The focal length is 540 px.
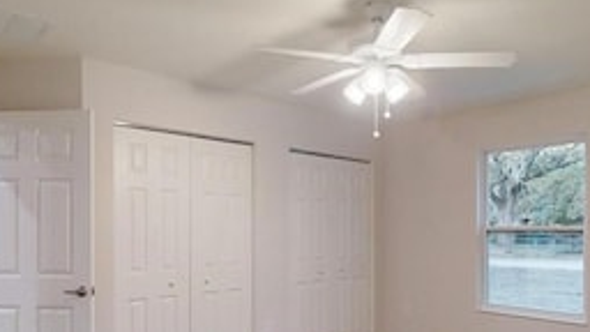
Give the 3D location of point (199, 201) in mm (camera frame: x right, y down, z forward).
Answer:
(-724, 293, 4011)

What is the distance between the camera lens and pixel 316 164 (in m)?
4.96

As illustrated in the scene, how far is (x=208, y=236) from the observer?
404 centimetres

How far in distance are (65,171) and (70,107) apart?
0.42 metres

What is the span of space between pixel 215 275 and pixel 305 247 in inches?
39.7

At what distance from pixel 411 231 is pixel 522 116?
1447 millimetres

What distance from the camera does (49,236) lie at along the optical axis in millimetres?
3185

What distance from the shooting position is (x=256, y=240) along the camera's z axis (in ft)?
14.2

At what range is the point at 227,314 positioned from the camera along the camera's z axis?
13.4 ft

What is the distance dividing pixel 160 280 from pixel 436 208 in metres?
2.63

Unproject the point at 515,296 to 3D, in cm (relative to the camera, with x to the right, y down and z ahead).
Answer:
(183, 112, 450)

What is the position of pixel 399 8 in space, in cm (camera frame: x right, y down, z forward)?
(44, -66, 244)

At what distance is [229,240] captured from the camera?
4169 millimetres

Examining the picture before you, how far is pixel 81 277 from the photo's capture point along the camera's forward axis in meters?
3.14

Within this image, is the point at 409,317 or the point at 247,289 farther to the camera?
the point at 409,317

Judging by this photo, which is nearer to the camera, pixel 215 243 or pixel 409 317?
pixel 215 243

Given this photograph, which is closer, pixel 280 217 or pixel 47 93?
pixel 47 93

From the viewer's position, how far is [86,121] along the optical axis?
323 cm

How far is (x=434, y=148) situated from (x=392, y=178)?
544 millimetres

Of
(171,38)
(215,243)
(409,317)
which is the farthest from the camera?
(409,317)

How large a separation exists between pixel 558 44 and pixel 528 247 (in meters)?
1.89

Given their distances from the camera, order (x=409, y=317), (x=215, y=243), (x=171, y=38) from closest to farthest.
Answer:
(x=171, y=38) → (x=215, y=243) → (x=409, y=317)

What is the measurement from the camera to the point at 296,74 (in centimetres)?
383
